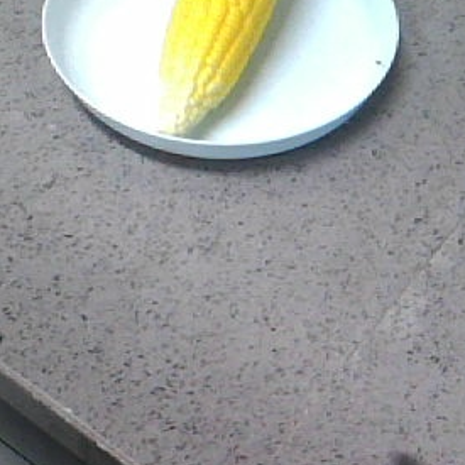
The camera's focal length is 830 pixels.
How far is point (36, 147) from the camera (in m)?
0.407
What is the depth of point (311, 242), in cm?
38.4
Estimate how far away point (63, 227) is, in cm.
38.2
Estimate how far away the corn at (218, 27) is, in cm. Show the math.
Actual span: about 4.3 cm
Opposite edges: (173, 11), (257, 42)
Span in the image = sqrt((257 - 173)^2 + (42 - 11)^2) = 90 px
Distance = focal length * actual span / span in the image = 830 * 4.3 / 90 = 39.7 cm
